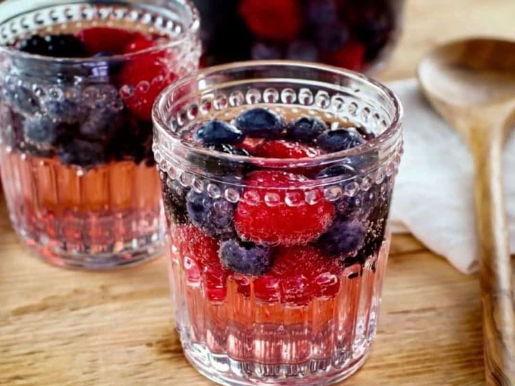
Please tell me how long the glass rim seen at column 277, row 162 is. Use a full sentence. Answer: Physically, the glass rim seen at column 277, row 162 is about 0.085 meters in length.
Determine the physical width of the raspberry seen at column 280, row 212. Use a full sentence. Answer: Side to side, the width of the raspberry seen at column 280, row 212 is about 0.024 meters.
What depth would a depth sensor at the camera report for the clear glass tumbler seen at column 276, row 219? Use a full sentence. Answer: In this image, the depth of the clear glass tumbler seen at column 276, row 219 is roughly 0.452 meters.
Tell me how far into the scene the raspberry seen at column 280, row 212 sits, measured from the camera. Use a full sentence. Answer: From where the picture was taken, the raspberry seen at column 280, row 212 is about 0.452 meters away.
